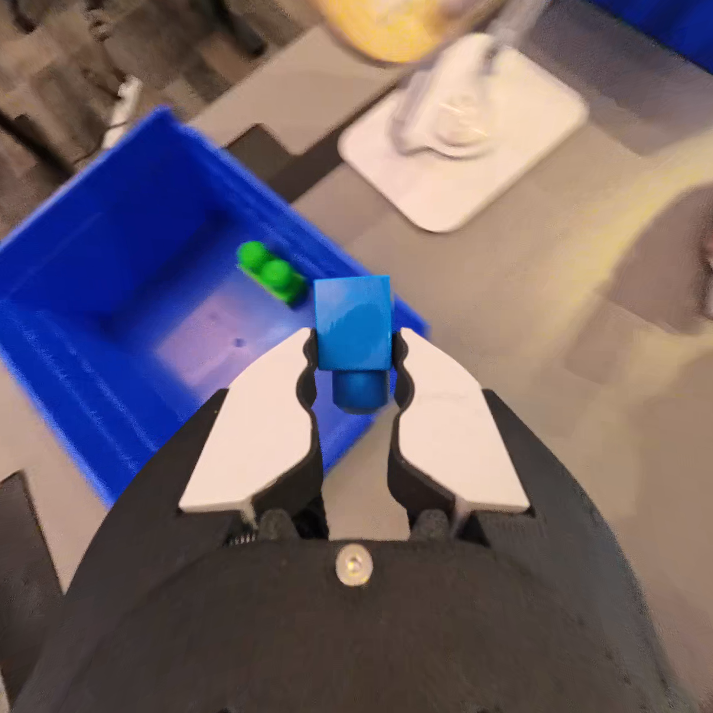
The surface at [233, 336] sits 304 millimetres from the camera.
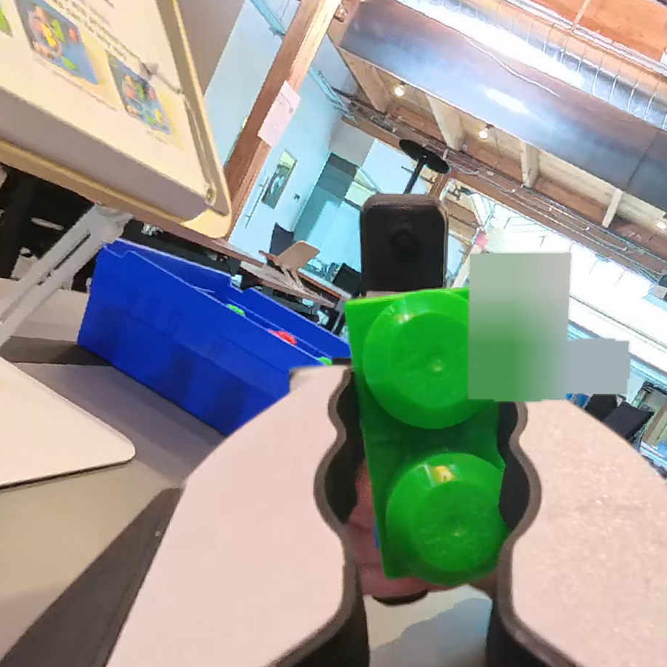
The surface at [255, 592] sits 73 millimetres from the camera.
